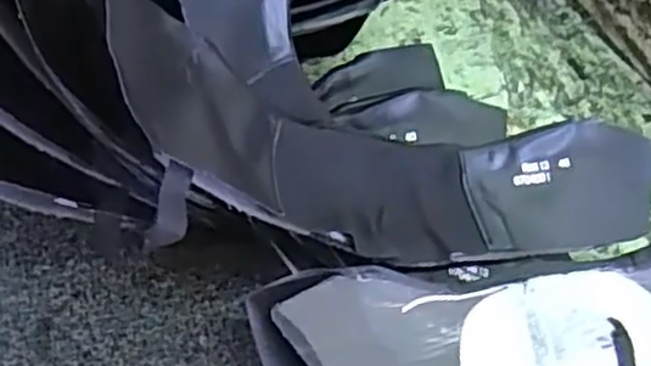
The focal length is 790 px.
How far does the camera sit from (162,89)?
0.31 metres

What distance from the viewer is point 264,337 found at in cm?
35.3

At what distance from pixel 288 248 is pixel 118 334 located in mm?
95

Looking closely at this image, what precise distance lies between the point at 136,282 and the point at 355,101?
166 millimetres

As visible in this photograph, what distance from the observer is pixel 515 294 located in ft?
1.32

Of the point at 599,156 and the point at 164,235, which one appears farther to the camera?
the point at 599,156

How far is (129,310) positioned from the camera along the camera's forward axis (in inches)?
15.66

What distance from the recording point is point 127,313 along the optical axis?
1.301 ft

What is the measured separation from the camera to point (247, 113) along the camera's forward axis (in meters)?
0.36

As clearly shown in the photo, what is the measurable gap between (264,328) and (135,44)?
13.8cm

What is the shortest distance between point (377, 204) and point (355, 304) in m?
0.06

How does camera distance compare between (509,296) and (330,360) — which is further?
(509,296)

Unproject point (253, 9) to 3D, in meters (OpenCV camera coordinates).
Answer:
(-0.034, -0.081, 0.368)

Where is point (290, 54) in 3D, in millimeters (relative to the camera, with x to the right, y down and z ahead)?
(-18, -65, 400)

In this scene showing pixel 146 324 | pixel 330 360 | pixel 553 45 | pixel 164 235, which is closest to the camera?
pixel 164 235

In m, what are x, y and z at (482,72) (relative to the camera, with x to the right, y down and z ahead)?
(0.120, -0.085, 0.604)

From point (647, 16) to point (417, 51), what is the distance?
0.24m

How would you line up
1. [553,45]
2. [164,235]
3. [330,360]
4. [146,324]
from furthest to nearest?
[553,45] → [146,324] → [330,360] → [164,235]

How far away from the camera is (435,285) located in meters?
0.39

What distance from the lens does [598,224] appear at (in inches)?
17.36

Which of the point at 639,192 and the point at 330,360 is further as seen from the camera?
the point at 639,192

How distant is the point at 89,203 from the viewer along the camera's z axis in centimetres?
36.1
